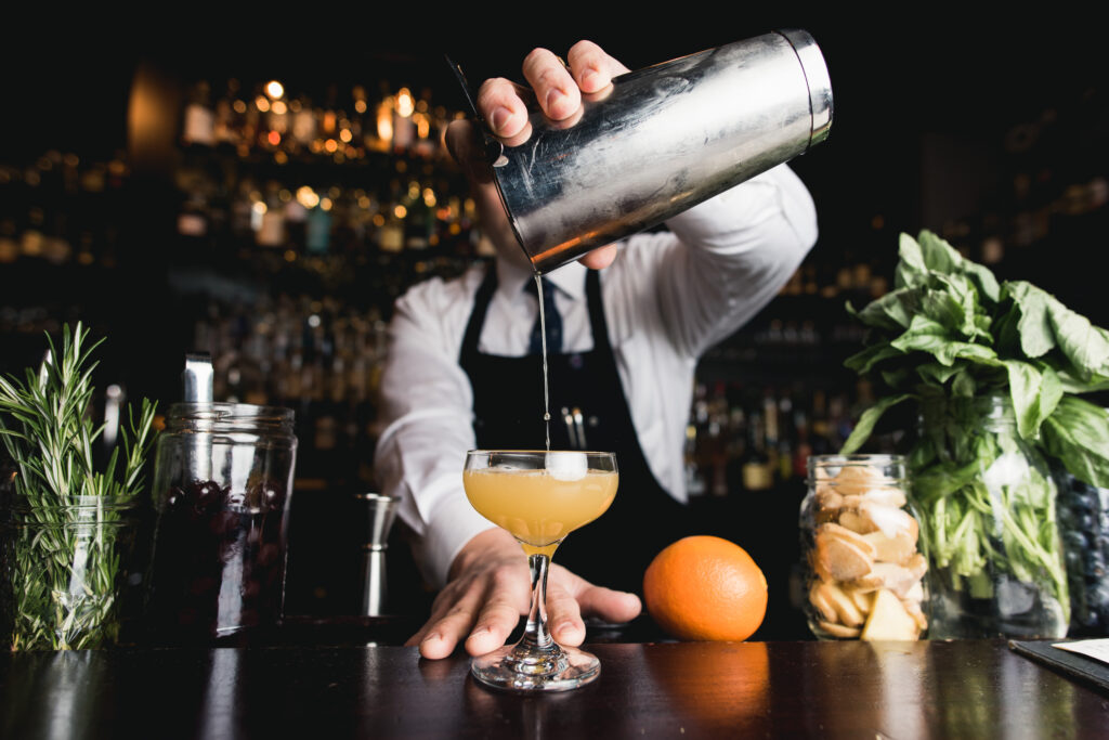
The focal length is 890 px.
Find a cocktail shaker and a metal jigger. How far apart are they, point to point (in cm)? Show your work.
Cocktail shaker: at (661, 143), depth ≈ 50.9 cm
Metal jigger: at (376, 553), depth ≈ 69.3 cm
Difference in the image plane ≈ 33.8 cm
Depth difference = 69.3 − 50.9 = 18.4 cm
Straight-line distance = √(difference in the image plane² + depth difference²) = √(33.8² + 18.4²) = 38.5 cm
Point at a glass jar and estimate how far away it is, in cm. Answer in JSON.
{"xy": [987, 523], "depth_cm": 58.4}
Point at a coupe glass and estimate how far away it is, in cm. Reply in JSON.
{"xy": [538, 529], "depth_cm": 52.4}
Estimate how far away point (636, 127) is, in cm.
50.6
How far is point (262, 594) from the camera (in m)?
0.562
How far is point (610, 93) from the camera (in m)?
0.516
